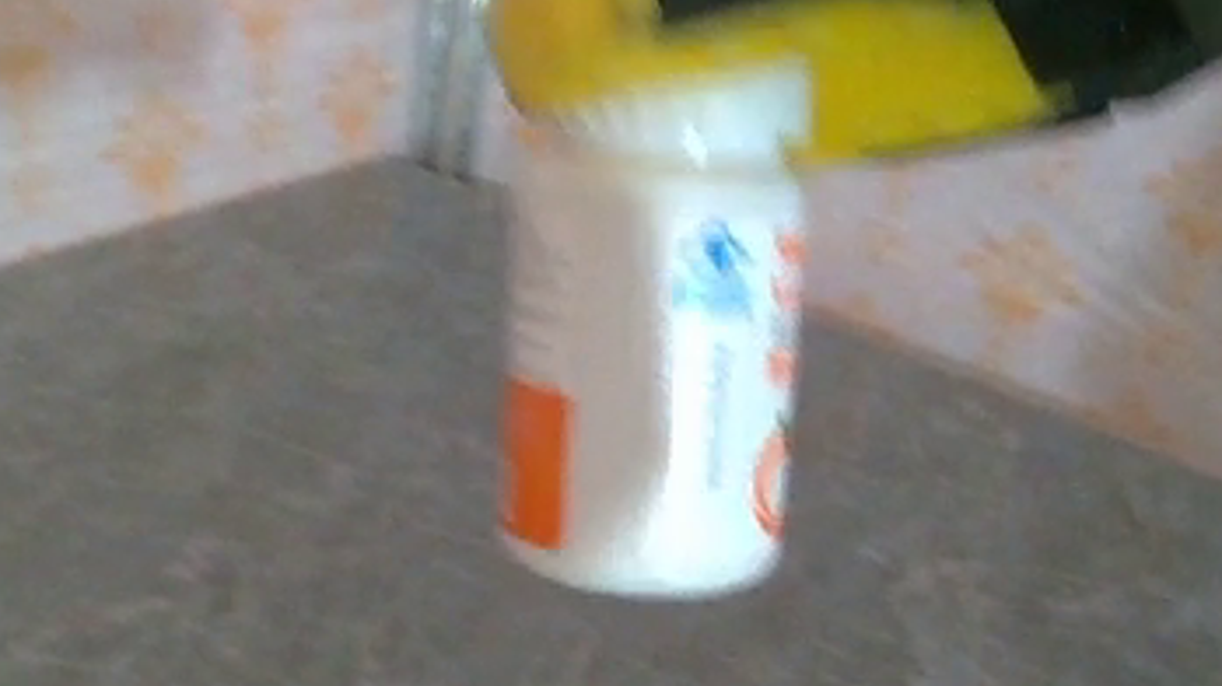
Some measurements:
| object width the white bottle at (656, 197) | 41 mm |
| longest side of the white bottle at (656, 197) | 71 mm |
